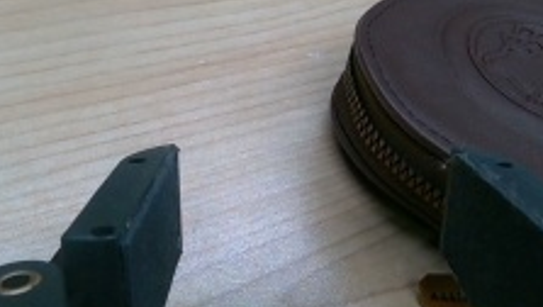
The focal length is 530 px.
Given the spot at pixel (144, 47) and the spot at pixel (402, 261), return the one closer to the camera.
the spot at pixel (402, 261)
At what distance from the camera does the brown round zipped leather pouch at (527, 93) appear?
13.5 centimeters
